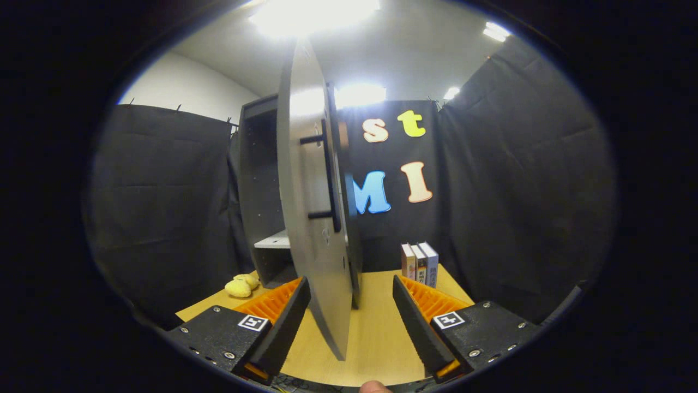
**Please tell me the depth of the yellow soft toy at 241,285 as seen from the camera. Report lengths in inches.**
23.3

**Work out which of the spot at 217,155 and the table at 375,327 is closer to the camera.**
table at 375,327

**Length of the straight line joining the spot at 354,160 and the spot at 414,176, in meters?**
0.417

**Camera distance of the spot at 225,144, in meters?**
1.103

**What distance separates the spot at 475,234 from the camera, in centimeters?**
84.9

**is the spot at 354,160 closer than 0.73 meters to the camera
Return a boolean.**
false

